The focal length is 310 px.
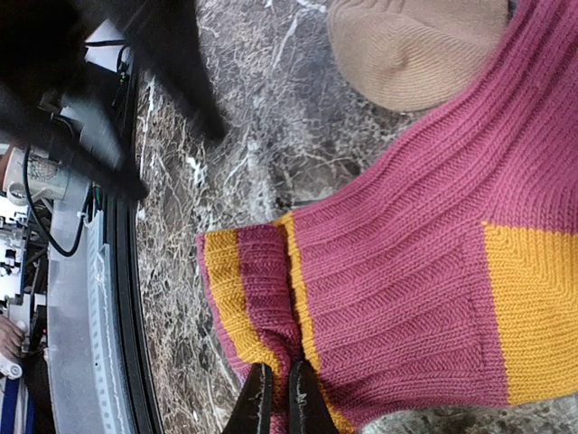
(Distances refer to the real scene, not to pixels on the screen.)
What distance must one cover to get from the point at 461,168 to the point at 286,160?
0.072 meters

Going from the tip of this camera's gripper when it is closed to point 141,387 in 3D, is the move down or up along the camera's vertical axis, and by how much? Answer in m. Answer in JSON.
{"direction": "down", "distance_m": 0.062}

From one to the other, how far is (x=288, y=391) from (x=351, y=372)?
0.020 meters

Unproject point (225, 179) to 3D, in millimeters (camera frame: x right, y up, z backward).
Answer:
(-27, 19, -151)

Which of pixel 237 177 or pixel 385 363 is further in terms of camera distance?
pixel 237 177

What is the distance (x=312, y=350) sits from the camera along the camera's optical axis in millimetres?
87

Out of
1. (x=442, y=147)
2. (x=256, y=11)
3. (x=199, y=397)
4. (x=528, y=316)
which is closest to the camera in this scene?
(x=528, y=316)

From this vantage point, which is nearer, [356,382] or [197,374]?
[356,382]

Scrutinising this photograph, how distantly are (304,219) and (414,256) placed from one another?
0.133 ft

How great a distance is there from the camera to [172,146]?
0.202 m

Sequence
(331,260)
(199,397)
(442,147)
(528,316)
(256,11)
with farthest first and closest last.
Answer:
(256,11)
(199,397)
(331,260)
(442,147)
(528,316)

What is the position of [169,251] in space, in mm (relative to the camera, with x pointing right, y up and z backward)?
(-66, -20, -174)

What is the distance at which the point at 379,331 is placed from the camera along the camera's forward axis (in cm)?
7.5

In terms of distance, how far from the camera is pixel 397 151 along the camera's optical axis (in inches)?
3.15

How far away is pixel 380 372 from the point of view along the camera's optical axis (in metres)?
0.072

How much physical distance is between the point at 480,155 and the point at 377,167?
30 mm

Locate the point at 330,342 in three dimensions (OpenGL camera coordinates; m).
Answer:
(0.014, -0.036, -0.084)

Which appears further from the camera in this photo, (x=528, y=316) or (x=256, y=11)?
(x=256, y=11)

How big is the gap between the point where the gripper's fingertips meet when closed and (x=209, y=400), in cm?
5.9

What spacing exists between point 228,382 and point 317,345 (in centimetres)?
5.9

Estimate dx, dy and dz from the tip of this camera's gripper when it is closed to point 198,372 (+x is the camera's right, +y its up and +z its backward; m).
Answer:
(-0.041, -0.024, -0.042)

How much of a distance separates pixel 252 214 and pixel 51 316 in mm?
555

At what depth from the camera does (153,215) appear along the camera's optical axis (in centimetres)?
19.9

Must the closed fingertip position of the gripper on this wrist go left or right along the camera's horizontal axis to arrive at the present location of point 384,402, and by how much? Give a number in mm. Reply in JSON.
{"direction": "right", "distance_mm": 28}

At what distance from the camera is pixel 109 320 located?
8.65 inches

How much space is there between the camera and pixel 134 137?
0.271 m

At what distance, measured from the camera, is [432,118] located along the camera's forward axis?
0.238ft
